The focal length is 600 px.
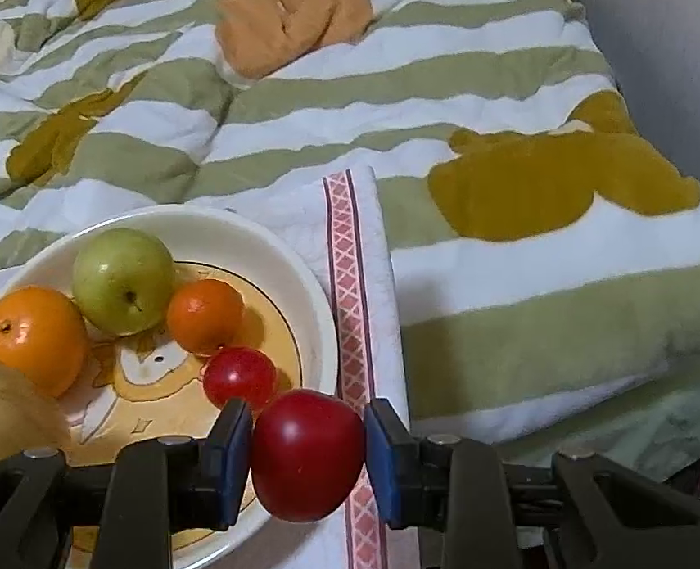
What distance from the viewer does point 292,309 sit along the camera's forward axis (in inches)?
11.41

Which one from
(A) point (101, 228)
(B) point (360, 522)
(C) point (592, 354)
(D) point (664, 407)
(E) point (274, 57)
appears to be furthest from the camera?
(E) point (274, 57)

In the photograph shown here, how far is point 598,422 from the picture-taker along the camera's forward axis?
48.1 centimetres

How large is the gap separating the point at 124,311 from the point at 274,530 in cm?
12.4

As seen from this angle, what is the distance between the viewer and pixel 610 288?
16.27 inches

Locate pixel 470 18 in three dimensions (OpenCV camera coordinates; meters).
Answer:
(0.165, -0.351, 0.749)

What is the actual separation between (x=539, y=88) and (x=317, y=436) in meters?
0.625

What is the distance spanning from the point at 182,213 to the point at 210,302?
6.7 centimetres

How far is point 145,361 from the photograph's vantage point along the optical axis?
0.296m

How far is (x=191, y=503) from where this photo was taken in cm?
9.5

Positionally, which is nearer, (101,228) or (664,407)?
(101,228)

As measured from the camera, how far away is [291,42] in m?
0.763

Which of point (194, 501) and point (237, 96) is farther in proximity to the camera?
point (237, 96)

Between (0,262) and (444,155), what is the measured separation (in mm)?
469

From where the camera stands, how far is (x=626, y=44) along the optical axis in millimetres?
897

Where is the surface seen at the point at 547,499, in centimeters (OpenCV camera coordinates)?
(3.1, 3.4, 8.8)

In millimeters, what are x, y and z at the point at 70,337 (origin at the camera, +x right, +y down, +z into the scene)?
(-132, 26, 268)

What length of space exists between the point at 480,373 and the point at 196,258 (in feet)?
0.724

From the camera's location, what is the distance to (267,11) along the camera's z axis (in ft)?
2.542

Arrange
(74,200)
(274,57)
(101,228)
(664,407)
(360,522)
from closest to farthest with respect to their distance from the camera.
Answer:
(360,522) → (101,228) → (664,407) → (74,200) → (274,57)

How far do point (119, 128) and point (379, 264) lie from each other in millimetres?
466

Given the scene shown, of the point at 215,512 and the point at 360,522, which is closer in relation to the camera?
the point at 215,512

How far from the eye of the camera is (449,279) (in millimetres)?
459
